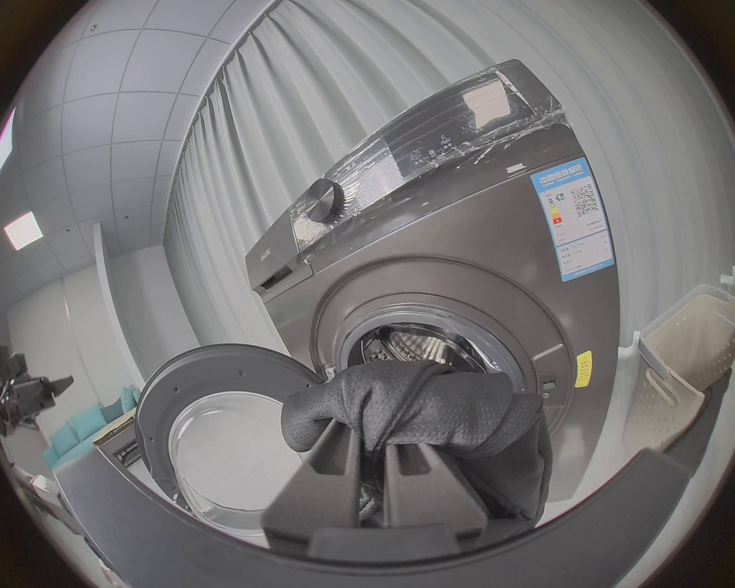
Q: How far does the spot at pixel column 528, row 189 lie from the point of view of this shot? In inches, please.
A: Roughly 5.7 in.
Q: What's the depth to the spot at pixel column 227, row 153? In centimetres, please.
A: Close to 108.1 cm.
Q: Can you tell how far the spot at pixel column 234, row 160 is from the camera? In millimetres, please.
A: The camera is 1057 mm from the spot at pixel column 234, row 160.
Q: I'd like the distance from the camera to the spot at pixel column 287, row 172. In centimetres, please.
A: 90.3 cm or so.
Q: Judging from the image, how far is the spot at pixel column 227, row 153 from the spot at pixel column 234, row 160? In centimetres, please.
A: Close to 15.3 cm.
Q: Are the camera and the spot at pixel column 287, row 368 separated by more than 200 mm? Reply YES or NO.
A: YES.
